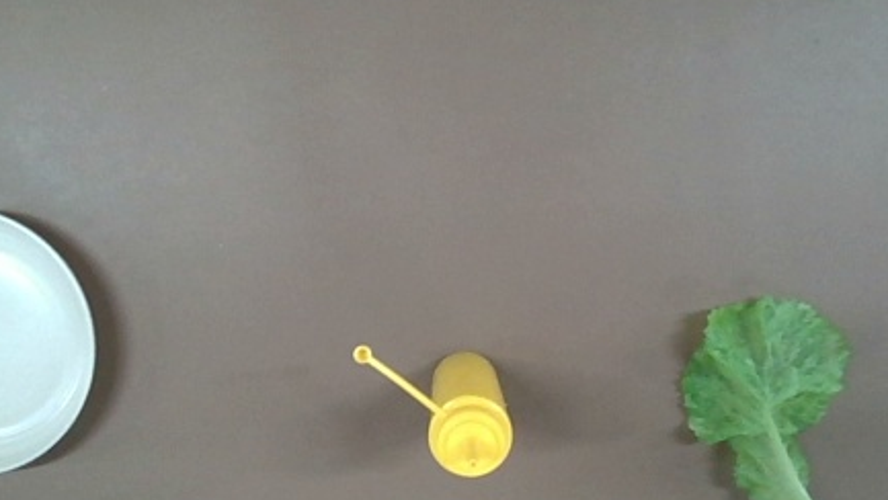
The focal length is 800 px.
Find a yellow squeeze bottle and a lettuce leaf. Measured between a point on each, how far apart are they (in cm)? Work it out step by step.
Yellow squeeze bottle: at (468, 425), depth ≈ 44.2 cm
Lettuce leaf: at (765, 373), depth ≈ 55.9 cm
Gap across the image ≈ 21.8 cm
Depth gap = 55.9 - 44.2 = 11.7 cm
Total distance = √(gap across the image² + depth gap²) = √(21.8² + 11.7²) = 24.7 cm
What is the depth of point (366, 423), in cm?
59.3
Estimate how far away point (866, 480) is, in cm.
58.6
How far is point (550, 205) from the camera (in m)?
0.574
